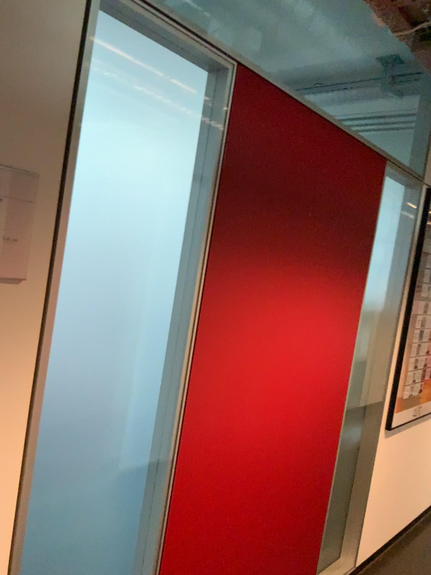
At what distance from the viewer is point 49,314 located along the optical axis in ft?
3.39

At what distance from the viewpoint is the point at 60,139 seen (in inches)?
39.1

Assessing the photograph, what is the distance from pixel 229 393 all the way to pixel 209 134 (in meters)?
0.80

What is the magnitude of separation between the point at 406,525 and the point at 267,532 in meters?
1.83

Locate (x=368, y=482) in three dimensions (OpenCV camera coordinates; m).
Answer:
(0.82, 1.08, 2.56)

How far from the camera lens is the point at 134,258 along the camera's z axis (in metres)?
1.32

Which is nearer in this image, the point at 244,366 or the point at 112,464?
the point at 112,464

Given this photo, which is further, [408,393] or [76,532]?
[408,393]

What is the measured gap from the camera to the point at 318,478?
2.11m

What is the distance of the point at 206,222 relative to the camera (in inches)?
54.5

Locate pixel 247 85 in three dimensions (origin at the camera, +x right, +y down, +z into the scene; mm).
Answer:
(95, -574, 1408)

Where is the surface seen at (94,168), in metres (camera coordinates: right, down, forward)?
(-0.29, -0.27, 1.17)

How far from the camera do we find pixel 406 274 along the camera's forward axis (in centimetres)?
249

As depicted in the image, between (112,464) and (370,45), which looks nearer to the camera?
(112,464)

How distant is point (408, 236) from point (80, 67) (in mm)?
1986

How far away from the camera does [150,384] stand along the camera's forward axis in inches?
56.2

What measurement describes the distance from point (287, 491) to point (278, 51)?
2605mm

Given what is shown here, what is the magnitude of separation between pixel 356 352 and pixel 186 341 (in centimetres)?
143

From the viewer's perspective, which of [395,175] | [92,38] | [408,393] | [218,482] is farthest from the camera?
[408,393]

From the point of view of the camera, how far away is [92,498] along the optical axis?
1313 mm

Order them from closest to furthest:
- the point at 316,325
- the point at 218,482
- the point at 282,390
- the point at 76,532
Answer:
the point at 76,532 < the point at 218,482 < the point at 282,390 < the point at 316,325

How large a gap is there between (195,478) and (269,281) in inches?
26.6

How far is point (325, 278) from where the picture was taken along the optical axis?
6.28 ft
